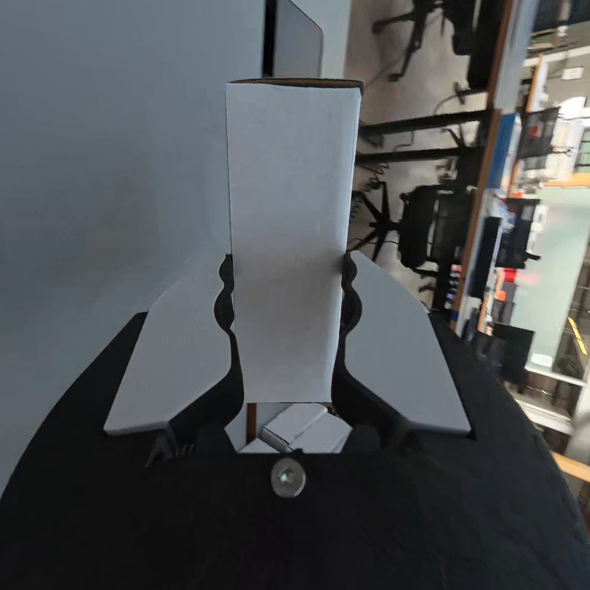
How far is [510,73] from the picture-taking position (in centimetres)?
133.4

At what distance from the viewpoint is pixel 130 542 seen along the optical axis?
0.045 metres

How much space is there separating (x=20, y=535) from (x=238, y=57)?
0.372 metres

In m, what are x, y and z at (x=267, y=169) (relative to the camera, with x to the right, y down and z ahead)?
(-0.011, -0.053, 0.117)

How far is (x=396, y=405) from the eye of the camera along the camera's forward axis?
0.223ft

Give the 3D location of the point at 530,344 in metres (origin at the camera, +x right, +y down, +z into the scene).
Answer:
(2.803, 0.551, 3.639)

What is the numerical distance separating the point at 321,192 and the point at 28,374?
250mm

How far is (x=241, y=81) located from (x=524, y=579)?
0.147 meters

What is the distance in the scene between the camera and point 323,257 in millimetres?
132

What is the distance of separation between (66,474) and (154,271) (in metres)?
0.243

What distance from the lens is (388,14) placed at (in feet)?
5.928

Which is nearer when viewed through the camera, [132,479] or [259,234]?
[132,479]

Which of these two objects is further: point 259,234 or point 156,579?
point 259,234

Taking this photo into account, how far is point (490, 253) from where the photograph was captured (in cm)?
142.9

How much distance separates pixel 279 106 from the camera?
109 millimetres

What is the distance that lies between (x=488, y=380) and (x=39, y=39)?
29.9 centimetres

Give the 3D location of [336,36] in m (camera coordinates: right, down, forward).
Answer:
(0.060, -0.377, 0.398)

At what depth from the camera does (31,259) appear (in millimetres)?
200

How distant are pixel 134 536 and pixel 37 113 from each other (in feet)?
0.836

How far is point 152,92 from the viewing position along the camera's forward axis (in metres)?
0.231
